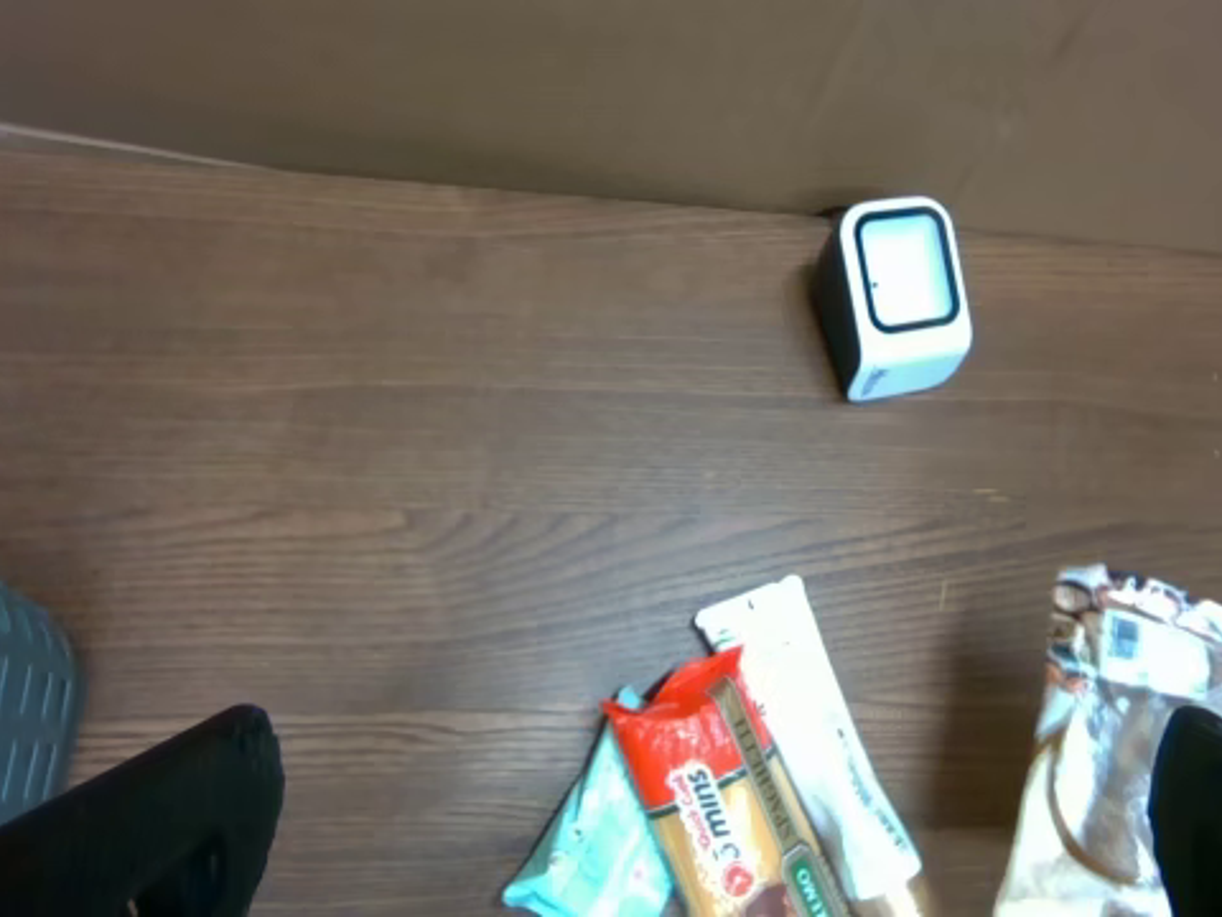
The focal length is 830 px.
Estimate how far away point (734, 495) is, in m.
0.575
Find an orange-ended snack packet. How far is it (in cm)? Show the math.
Position in the image: (731, 826)
Edge pixels: (658, 834), (787, 780)
Size in pixels = sqrt((787 - 658)^2 + (834 - 780)^2) = 140 px
Actual size ≈ 7.9 cm
Distance from the camera = focal length * actual size / size in pixels = 830 * 7.9 / 140 = 46.8 cm
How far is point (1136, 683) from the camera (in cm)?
38.5
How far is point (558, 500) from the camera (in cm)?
54.9
